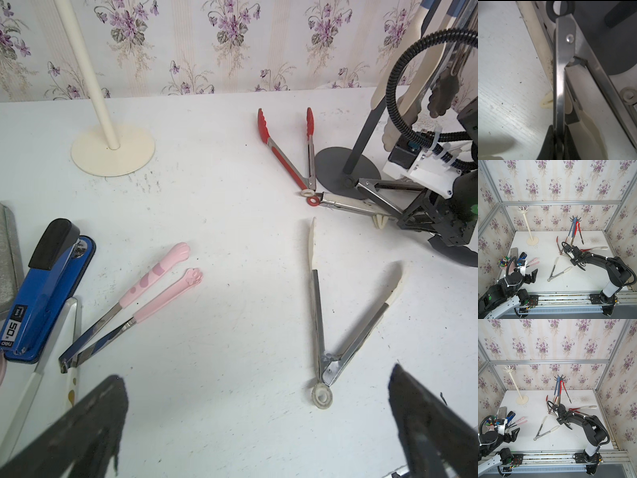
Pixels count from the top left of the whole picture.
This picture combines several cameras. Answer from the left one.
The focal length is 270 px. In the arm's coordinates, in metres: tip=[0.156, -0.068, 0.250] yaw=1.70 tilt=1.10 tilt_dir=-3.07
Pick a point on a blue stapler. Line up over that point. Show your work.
Blue stapler: at (46, 290)
Spot straight below the gripper: (230, 425)
Gap right in the picture: about -0.215 m
Gap up in the picture: about 0.115 m
Picture right, in the arm's axes = (cos(yaw), sin(yaw)) = (cos(1.70), sin(1.70)) = (-0.129, 0.992)
Picture up, in the arm's axes = (-sin(yaw), cos(yaw)) = (-0.992, -0.129)
Move = gap right * picture right + gap up * picture up = -0.215 * (-0.129, 0.992) + 0.115 * (-0.992, -0.129) = (-0.086, -0.228) m
Target = tip + move = (0.156, -0.068) + (-0.086, -0.228) = (0.070, -0.296) m
Length of the move = sqrt((-0.086)^2 + (-0.228)^2) = 0.244 m
Lined up to begin with (within 0.02 m)? 0.244 >= 0.02, so no
